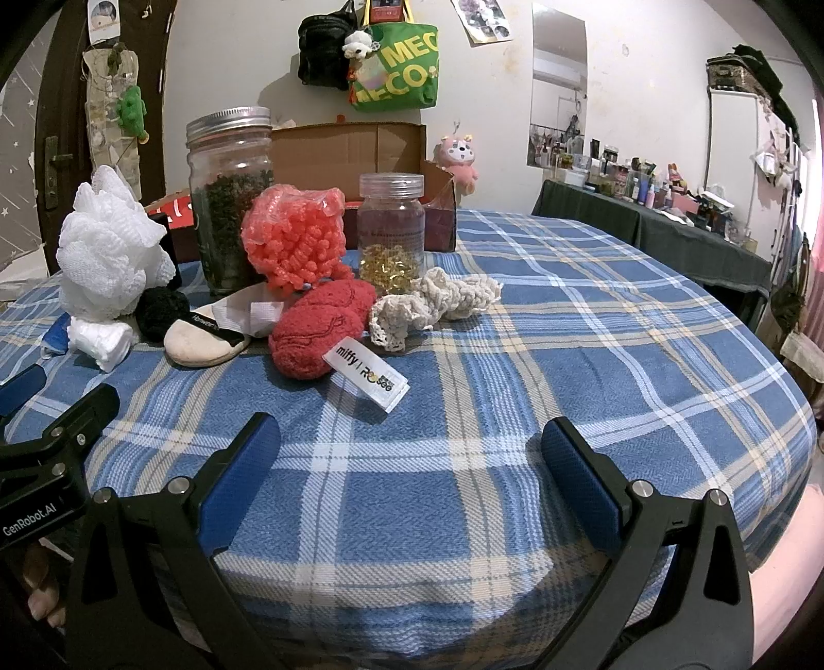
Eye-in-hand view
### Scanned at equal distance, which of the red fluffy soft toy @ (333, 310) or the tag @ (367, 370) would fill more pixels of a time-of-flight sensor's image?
The red fluffy soft toy

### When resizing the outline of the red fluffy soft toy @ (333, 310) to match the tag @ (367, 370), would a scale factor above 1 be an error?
Yes

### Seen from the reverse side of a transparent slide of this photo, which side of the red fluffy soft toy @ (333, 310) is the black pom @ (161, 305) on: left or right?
Right

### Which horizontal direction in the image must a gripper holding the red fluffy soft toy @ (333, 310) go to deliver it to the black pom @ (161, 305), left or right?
Left

